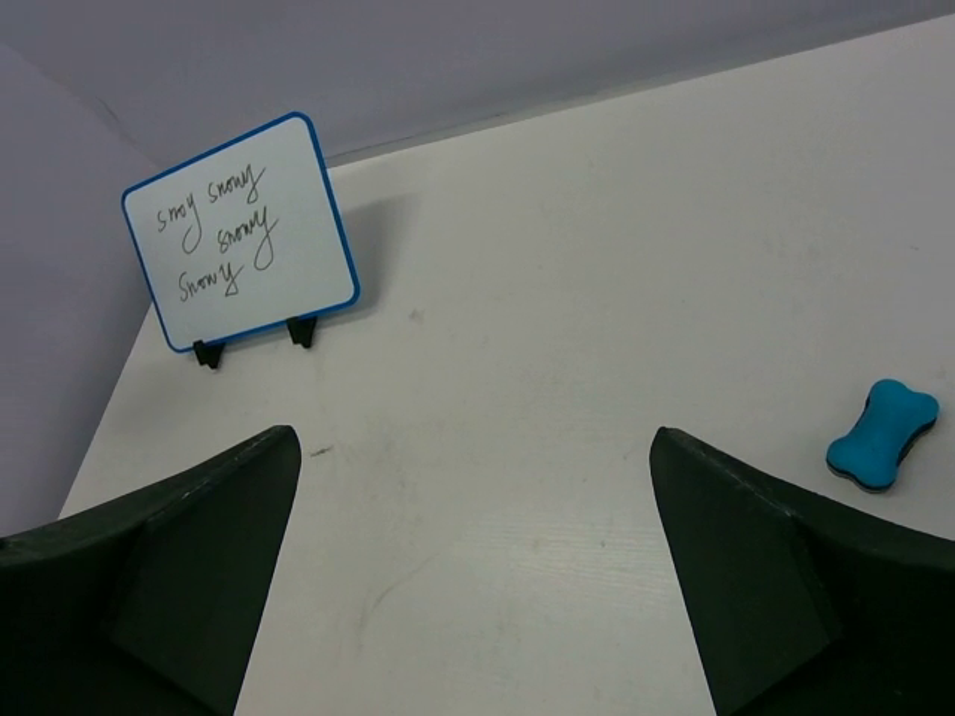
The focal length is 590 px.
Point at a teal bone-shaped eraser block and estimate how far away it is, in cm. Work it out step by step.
Location: (897, 416)
Edge pixels: (852, 478), (912, 391)
Apparent size = sqrt((912 - 852)^2 + (478 - 391)^2) = 106 px
Physical size: about 6.9 cm
Depth = focal length * physical size / apparent size = 590 * 6.9 / 106 = 38.4 cm
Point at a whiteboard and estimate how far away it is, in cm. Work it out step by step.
Location: (236, 231)
Edge pixels: (213, 150), (264, 327)
Apparent size = sqrt((264 - 213)^2 + (327 - 150)^2) = 184 px
Physical size: about 20.7 cm
Depth = focal length * physical size / apparent size = 590 * 20.7 / 184 = 66.4 cm
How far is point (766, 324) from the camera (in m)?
0.45
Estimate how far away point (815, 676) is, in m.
0.07
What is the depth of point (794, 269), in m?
0.46
